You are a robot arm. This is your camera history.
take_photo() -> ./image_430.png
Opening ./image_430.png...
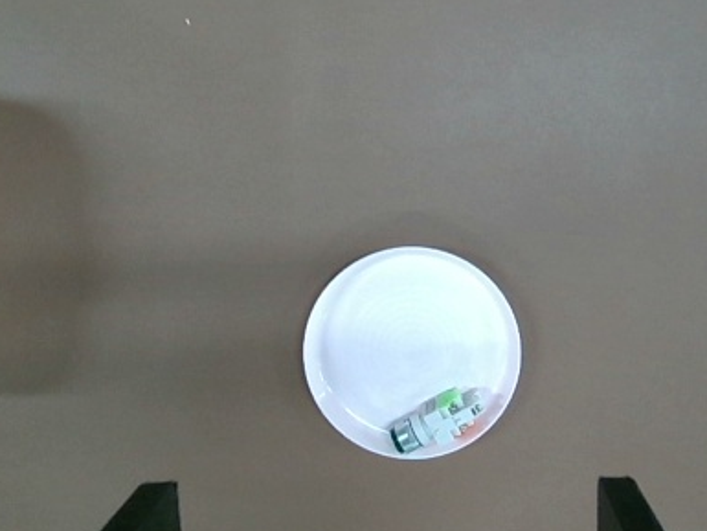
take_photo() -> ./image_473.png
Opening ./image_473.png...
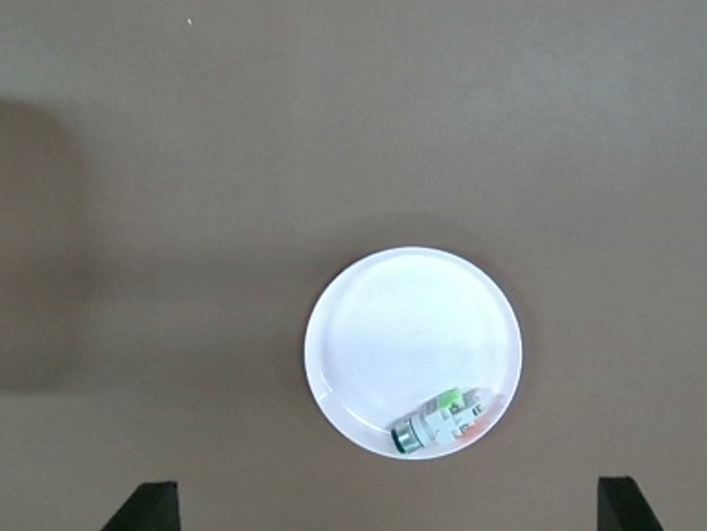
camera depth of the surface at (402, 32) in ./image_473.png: 58.1 cm
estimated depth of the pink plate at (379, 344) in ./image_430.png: 62.1 cm
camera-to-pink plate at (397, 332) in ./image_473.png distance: 61.8 cm
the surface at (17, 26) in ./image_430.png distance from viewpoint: 61.9 cm
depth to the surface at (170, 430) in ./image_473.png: 65.7 cm
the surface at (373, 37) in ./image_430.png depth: 58.5 cm
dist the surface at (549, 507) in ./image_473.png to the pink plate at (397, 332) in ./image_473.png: 21.1 cm
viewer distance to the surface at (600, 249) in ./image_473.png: 58.8 cm
